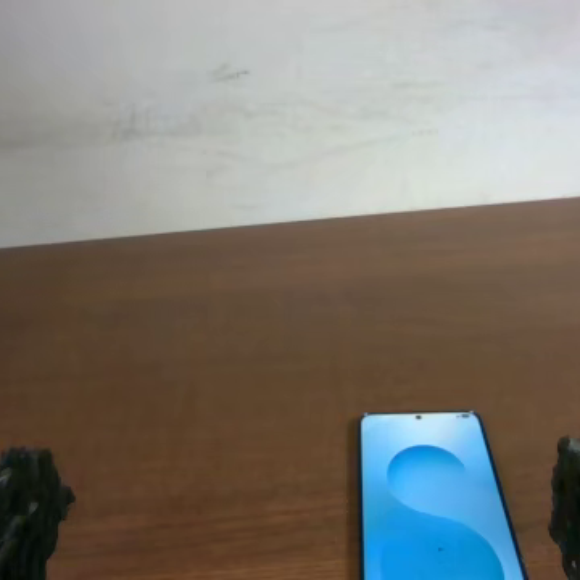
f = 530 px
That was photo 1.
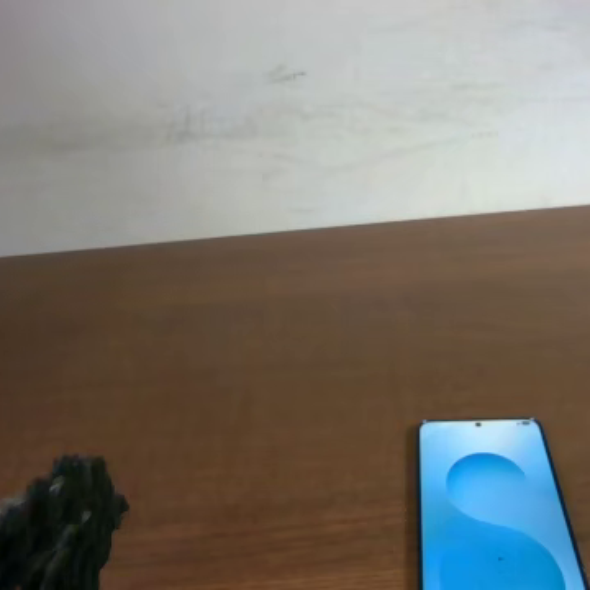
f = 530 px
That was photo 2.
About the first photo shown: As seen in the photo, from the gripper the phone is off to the right.
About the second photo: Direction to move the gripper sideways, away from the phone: left.
